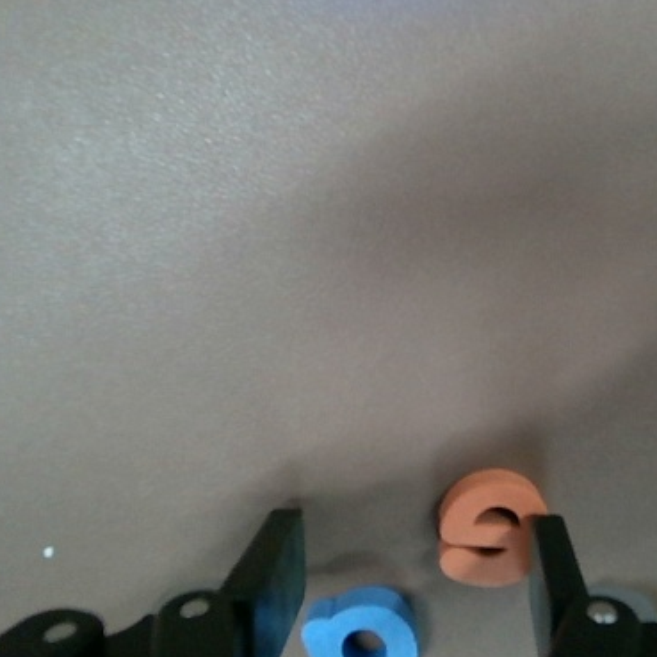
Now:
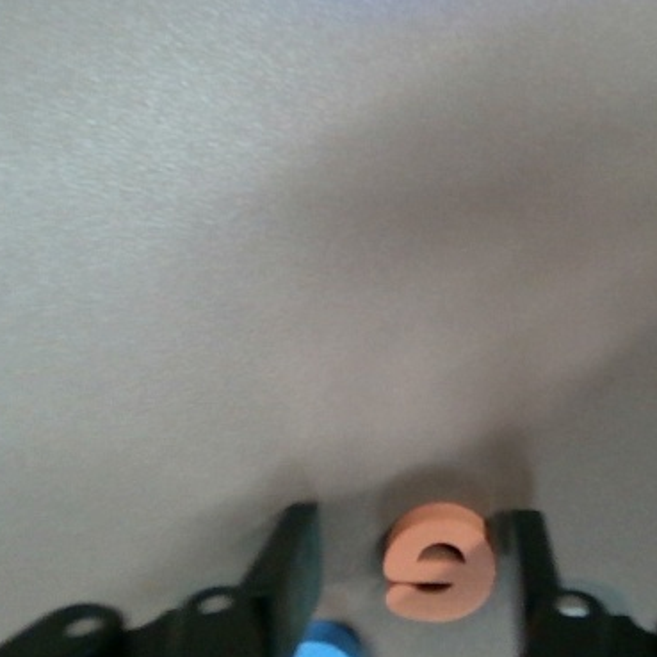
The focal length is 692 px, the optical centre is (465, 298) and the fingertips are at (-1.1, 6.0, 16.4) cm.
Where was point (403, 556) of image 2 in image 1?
[460, 519]
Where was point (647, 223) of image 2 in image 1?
out of view
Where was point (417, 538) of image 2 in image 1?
[474, 501]
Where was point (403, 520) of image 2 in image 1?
[458, 486]
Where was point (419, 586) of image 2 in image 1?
[474, 550]
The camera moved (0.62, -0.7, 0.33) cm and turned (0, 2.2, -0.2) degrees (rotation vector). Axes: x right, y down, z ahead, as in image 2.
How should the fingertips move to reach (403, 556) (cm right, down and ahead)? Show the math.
In image 1: (460, 519)
Lens distortion: small
Without the rotation = (460, 519) rotated by (0, -2.2, 0.2) degrees = (433, 519)
Parallax in y = 519 - 556 = -37 px
Pixels from centre = 519 - 298 = 221 px
Depth = (focal length * move down - pixels from centre * move ahead) / parallax = (692 * (-0.7) - 221 * 0.33) / (-37) = (-484.4 - 72.93) / (-37) = -557.33 / (-37) = 15.1 cm
Right of the camera = (x - centre x) * depth / focal length = (403 - 465) * 15.1 / 692 = -1.4 cm
Down from the camera = (y - centre y) * depth / focal length = (556 - 298) * 15.1 / 692 = 5.6 cm
From the fingertips = (right, down, depth) - fingertips = (-1.4, 5.6, 15.1) - (-1.1, 6.0, 16.4) = (-0.3, -0.4, -1.3) cm
Is that point where the fingertips would close? yes
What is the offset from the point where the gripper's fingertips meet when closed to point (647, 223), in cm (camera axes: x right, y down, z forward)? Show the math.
In image 1: out of view, so can't triangulate
Depth by eye ~ 14.7 cm
Right of the camera = (x - centre x) * depth / focal length = (647 - 465) * 14.7 / 692 = 3.9 cm
Down from the camera = (y - centre y) * depth / focal length = (223 - 298) * 14.7 / 692 = -1.6 cm
From the fingertips = (right, down, depth) - fingertips = (3.9, -1.6, 14.7) - (-1.1, 6.0, 16.4) = (5.0, -7.6, -1.7) cm
Is that point where the fingertips would close? no
